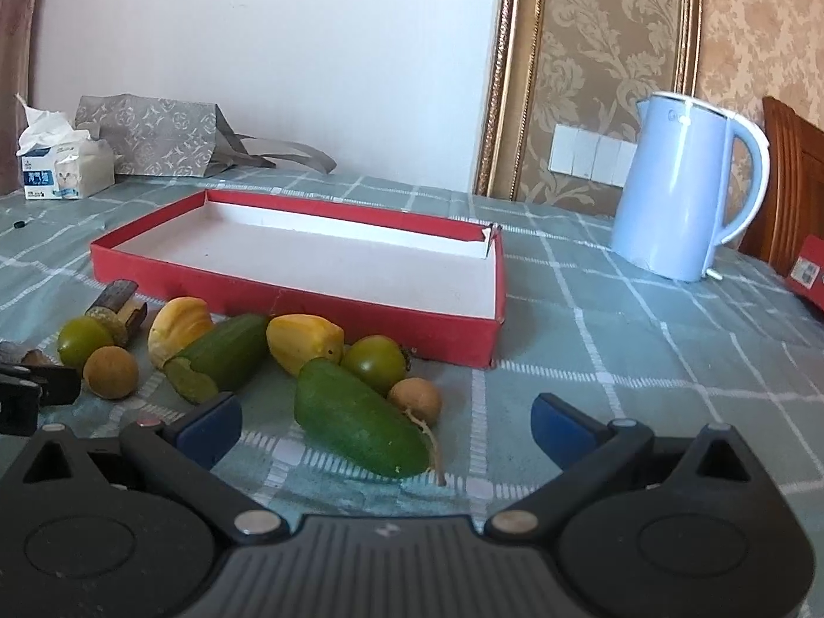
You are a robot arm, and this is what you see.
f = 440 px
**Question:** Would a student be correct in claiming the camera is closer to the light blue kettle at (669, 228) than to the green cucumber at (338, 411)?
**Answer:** no

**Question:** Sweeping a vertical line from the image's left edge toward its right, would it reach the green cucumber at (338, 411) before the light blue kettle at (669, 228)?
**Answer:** yes

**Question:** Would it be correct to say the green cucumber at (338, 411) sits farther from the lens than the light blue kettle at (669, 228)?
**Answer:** no

